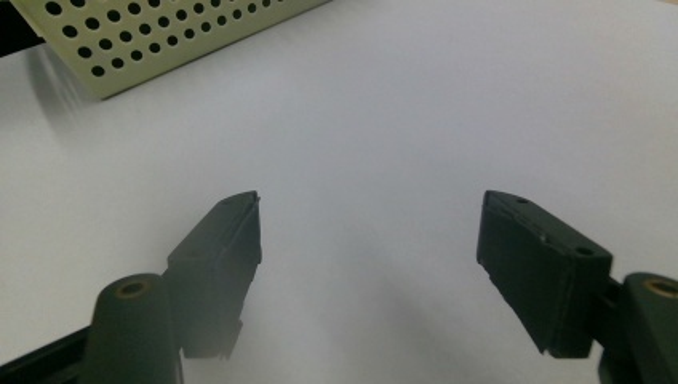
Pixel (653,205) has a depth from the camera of 166 millimeters.
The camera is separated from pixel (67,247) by 188 millimeters.
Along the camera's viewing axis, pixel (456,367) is 131 millimeters out.
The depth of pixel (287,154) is 215 millimeters.
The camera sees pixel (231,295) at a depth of 76 millimeters.
